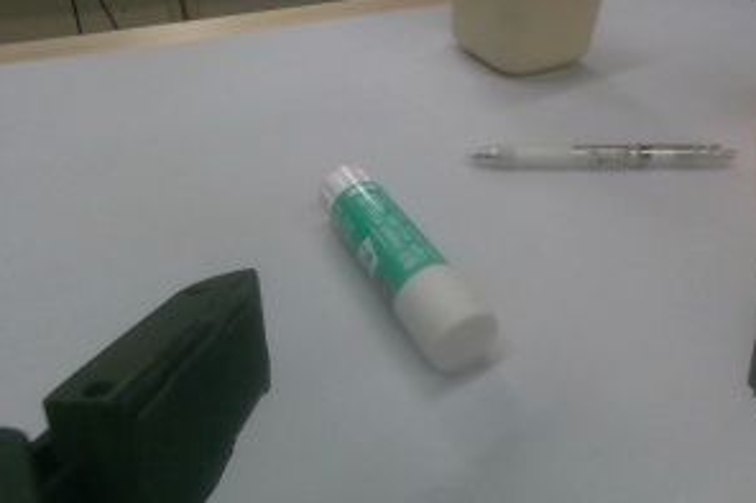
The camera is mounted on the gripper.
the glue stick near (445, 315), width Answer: Approx. 0.023 meters
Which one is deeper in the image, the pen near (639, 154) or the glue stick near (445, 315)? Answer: The pen
